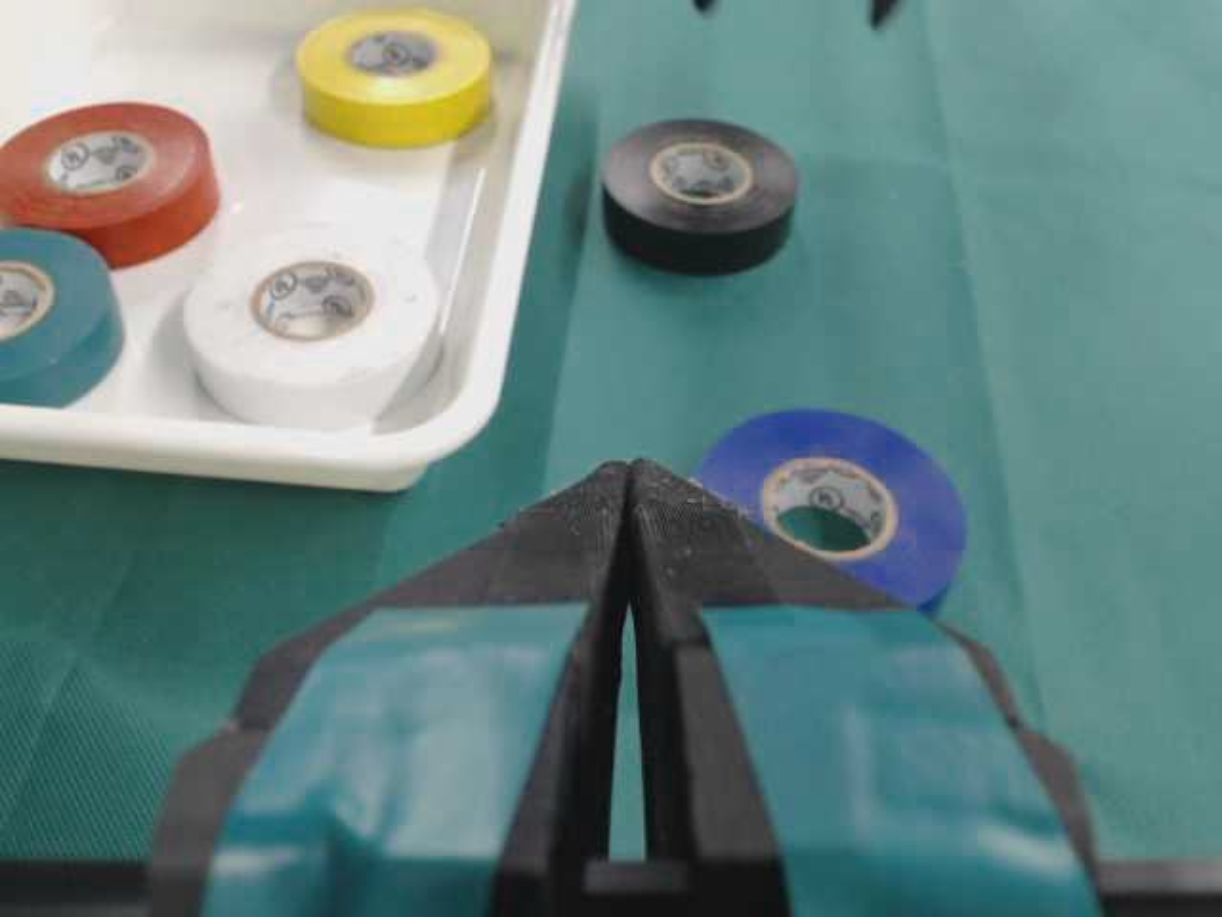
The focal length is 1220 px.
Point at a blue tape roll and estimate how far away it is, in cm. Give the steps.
Location: (736, 469)
Opposite edges: (738, 426), (963, 552)
Apparent span = √((963 - 738)² + (552 - 426)²) = 258 px
Actual span ≈ 6.4 cm
Depth = focal length × actual span / apparent span = 1220 × 6.4 / 258 = 30.3 cm
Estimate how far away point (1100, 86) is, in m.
0.465
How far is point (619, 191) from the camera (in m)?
0.376
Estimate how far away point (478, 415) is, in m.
0.279
